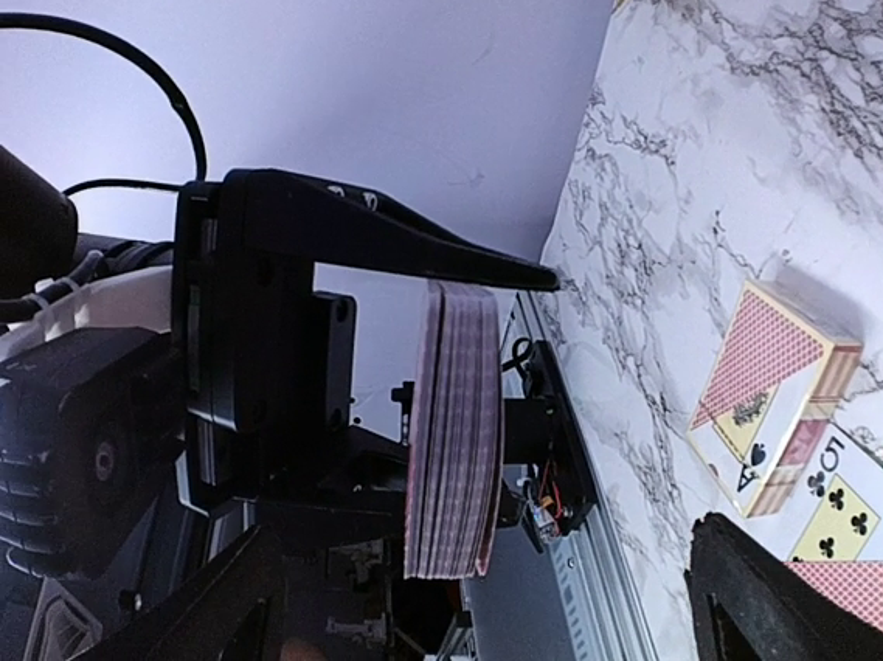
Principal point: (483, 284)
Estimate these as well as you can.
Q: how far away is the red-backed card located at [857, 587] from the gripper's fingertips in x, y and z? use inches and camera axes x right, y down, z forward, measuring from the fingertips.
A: [5.7, 2.6, 2.2]
